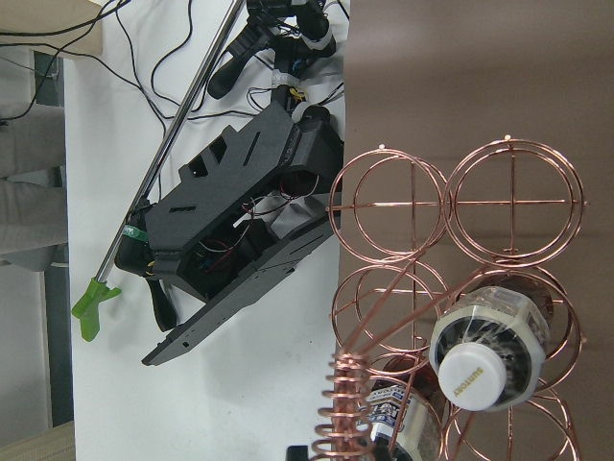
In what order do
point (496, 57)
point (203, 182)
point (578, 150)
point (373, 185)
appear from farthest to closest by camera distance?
1. point (203, 182)
2. point (373, 185)
3. point (496, 57)
4. point (578, 150)

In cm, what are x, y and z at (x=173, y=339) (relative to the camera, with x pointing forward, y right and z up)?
(62.4, -18.8, -14.9)

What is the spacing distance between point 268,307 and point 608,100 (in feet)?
1.704

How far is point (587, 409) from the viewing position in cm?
42.3

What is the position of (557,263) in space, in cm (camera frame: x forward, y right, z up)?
(42.6, 23.9, -2.9)

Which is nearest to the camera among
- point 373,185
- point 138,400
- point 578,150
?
point 578,150

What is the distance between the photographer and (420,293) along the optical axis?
1.616 ft

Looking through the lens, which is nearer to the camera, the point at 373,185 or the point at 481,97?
the point at 481,97

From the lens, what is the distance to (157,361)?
0.684 meters

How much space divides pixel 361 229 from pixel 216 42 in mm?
394

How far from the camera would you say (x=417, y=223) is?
487 millimetres

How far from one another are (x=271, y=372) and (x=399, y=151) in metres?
0.436

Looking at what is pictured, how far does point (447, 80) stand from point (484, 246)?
17.6 cm

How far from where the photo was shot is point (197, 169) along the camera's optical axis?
2.072 feet

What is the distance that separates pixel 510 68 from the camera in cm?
43.3

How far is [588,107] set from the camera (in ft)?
1.329

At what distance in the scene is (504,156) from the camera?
1.450ft

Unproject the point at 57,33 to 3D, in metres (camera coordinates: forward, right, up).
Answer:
(0.778, -0.438, 0.350)

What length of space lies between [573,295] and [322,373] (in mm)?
375

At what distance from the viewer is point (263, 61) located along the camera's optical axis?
2.240 ft

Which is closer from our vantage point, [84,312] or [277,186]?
[277,186]

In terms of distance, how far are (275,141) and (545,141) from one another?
11.38 inches

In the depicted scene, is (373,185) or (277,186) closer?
(373,185)
